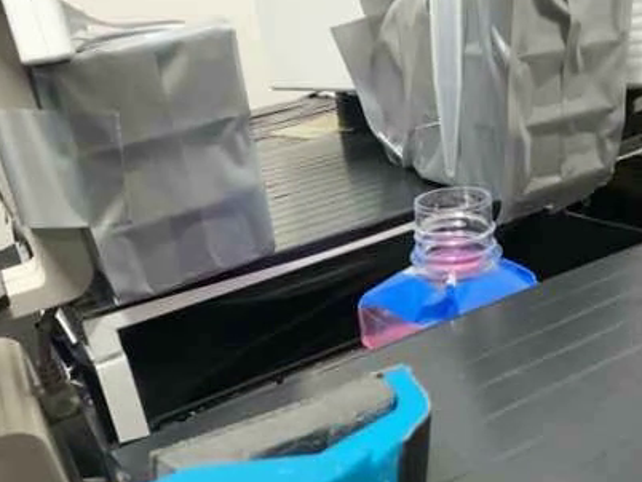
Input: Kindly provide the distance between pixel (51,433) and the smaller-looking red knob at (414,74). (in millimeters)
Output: I'd need a view that shows the smaller-looking red knob, and this one doesn't.
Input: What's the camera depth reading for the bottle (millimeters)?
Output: 298 millimeters
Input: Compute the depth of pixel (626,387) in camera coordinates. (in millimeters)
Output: 214 millimeters
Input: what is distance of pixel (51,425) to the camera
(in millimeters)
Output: 371 millimeters
